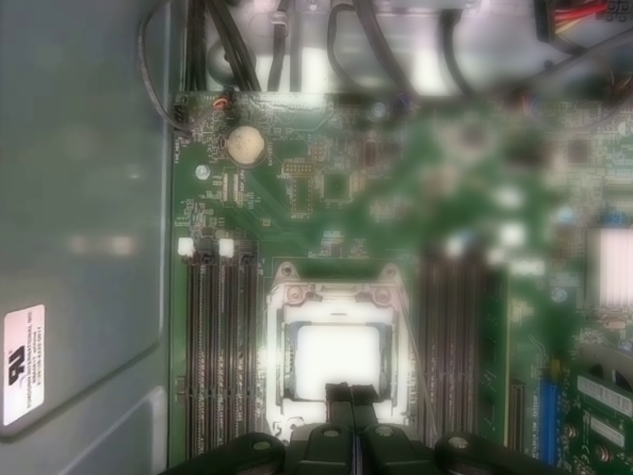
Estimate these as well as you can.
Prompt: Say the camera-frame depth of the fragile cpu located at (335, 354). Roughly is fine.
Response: The fragile cpu located at (335, 354) has a depth from the camera of 0.22 meters.

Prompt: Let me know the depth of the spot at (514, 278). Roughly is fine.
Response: The depth of the spot at (514, 278) is 0.23 meters.

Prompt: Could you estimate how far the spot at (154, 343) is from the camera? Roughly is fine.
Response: In camera coordinates, the spot at (154, 343) has a depth of 0.21 meters.

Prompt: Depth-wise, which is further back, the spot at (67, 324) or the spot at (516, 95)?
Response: Of the spot at (67, 324) and the spot at (516, 95), the one farther from the camera is the spot at (516, 95).

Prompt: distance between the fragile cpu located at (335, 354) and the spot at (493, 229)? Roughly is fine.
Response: The real-world distance between the fragile cpu located at (335, 354) and the spot at (493, 229) is approximately 0.11 meters.

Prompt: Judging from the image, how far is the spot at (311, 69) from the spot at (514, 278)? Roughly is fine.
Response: In the real scene, the spot at (311, 69) and the spot at (514, 278) are separated by 0.16 meters, point to point.

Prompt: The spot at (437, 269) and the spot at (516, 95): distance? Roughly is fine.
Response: Measured point to point, the spot at (437, 269) and the spot at (516, 95) are 0.10 meters apart.

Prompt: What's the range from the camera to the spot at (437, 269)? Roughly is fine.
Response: The z-distance from the camera to the spot at (437, 269) is 0.22 meters.

